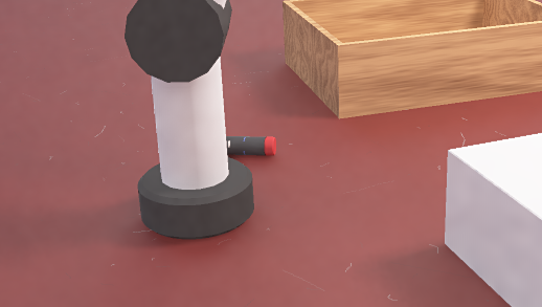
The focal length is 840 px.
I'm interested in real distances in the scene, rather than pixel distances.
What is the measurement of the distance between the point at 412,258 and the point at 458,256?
33mm

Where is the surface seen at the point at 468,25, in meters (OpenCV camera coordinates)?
(0.263, -0.170, 1.104)

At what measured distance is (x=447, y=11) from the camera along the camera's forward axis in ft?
3.572

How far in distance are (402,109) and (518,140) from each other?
0.962 feet

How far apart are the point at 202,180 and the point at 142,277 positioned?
0.294 ft

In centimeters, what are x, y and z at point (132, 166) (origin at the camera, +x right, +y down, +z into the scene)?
(-12.8, 1.2, 78.6)

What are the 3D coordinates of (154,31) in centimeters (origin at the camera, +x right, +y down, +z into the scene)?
(-8.1, -8.5, 59.1)

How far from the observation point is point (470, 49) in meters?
0.882

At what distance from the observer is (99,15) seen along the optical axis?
4.414ft

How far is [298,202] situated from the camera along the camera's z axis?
0.698 metres

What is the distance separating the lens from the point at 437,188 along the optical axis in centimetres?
71.0

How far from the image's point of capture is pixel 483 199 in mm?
553

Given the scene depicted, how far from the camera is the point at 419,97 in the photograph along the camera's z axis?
2.913ft

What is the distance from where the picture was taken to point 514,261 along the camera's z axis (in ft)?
1.734

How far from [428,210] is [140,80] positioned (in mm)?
472

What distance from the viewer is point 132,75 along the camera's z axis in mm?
1042
